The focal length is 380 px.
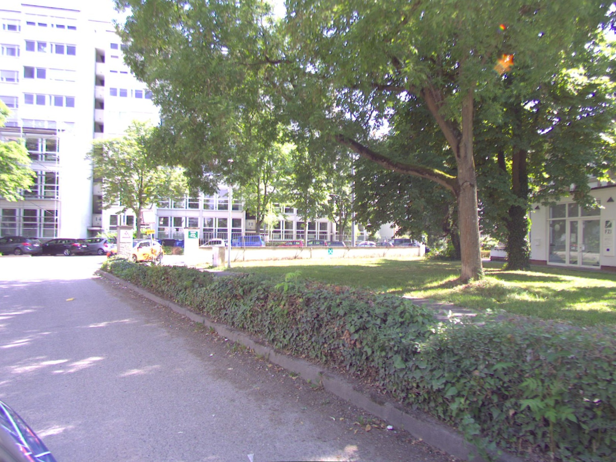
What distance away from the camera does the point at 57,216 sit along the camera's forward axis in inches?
1805

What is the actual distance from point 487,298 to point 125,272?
1097 centimetres

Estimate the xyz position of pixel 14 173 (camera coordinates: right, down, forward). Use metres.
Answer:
(-22.55, -4.33, 30.01)

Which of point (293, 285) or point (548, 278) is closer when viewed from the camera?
point (293, 285)

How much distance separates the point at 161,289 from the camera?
8.60m

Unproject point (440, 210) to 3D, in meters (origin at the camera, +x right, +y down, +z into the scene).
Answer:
(5.06, -0.76, 14.54)

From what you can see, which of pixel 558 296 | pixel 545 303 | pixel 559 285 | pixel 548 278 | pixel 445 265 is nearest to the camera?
pixel 545 303

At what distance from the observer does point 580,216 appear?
2097cm

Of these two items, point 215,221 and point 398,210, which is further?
point 215,221

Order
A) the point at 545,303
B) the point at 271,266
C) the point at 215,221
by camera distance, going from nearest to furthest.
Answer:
the point at 545,303
the point at 271,266
the point at 215,221

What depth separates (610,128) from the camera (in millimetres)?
12776

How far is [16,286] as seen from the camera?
1182cm

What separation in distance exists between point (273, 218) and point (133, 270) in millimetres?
42572

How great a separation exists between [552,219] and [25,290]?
2321 centimetres

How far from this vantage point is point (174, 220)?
5400 centimetres

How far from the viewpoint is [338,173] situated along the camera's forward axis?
17.3 meters

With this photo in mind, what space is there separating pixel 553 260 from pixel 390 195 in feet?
48.8

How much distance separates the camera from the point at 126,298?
935cm

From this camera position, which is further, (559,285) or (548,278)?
(548,278)

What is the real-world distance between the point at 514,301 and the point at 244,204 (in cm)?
4506

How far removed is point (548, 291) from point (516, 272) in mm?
5628

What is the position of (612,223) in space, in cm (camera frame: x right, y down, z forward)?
(1359, -31, 1683)

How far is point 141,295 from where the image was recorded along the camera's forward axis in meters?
9.43
